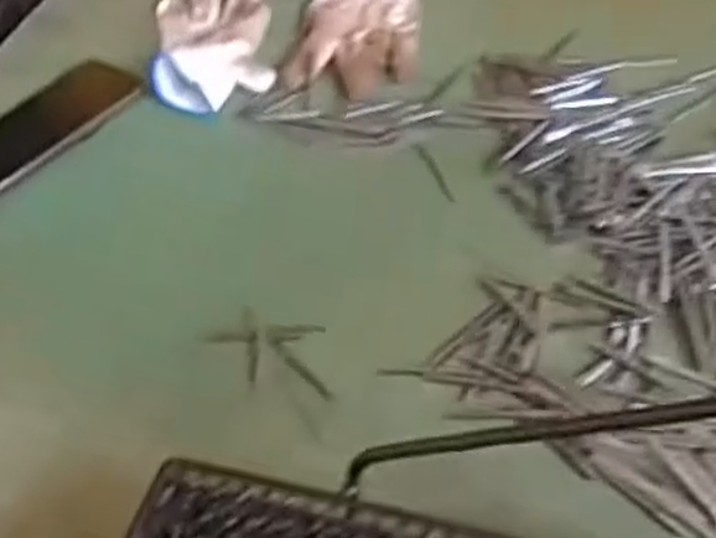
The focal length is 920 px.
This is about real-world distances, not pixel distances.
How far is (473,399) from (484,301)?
84mm

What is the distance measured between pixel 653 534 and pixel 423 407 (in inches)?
5.91

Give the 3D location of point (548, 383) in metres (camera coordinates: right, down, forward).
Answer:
(0.118, 0.071, 0.575)

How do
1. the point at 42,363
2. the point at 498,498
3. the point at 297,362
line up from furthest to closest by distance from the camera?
the point at 42,363 → the point at 297,362 → the point at 498,498

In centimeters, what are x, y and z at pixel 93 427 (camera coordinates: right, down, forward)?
(-16.4, 9.8, 56.8)

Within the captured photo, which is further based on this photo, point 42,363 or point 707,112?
point 707,112

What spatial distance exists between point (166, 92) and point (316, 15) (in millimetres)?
172

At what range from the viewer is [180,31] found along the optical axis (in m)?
0.85

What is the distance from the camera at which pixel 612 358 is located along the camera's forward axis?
58.6 centimetres

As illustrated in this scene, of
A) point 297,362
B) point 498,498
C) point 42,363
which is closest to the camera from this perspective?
point 498,498

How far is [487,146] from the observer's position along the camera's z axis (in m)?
0.73

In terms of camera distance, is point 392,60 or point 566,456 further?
point 392,60

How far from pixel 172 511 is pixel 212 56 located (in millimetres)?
460

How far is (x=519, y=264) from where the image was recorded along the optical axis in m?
0.65

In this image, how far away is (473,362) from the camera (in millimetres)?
591

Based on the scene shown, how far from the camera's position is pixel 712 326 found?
594 millimetres

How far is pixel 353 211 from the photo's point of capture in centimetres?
69.9

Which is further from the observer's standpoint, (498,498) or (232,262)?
(232,262)

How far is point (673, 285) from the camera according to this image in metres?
0.62

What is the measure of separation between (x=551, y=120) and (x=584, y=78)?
2.35 inches

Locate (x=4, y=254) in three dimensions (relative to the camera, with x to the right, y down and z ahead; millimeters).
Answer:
(-269, -11, 697)

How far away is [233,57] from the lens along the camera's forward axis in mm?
804

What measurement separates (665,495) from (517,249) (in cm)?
20.7
